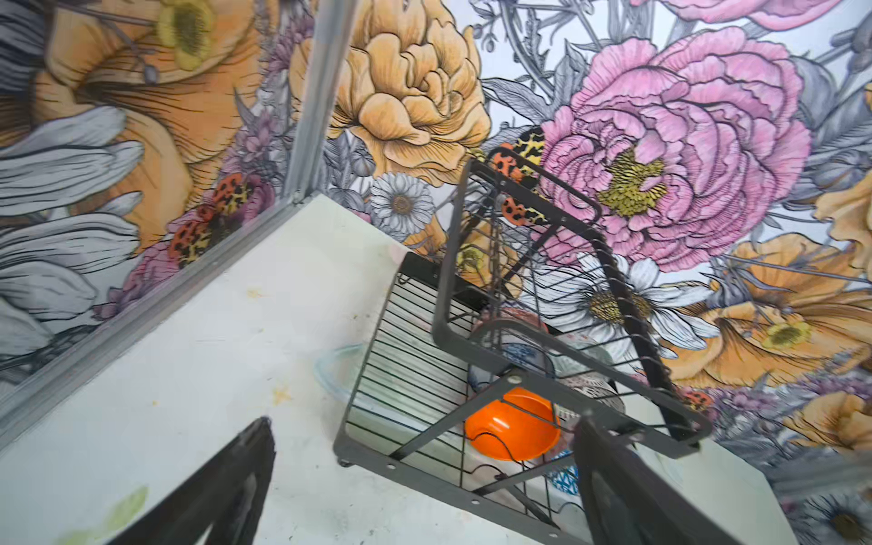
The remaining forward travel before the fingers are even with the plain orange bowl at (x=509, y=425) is 20 centimetres.
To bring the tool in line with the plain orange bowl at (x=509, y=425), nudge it right.
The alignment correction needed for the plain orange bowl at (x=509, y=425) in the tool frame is 11 centimetres right and 27 centimetres down.
